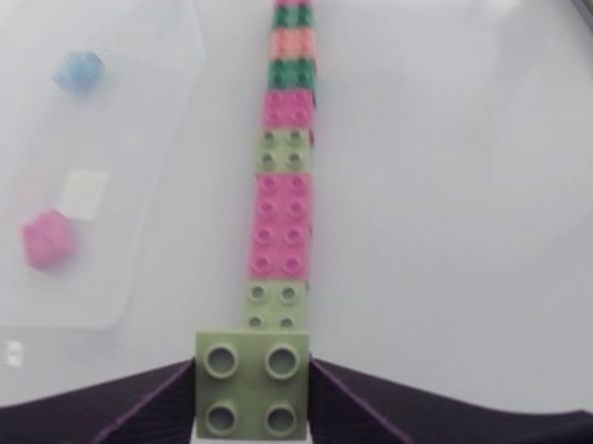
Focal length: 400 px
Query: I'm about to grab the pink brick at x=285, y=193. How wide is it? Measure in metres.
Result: 0.032 m
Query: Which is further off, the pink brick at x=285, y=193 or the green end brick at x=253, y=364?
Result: the pink brick
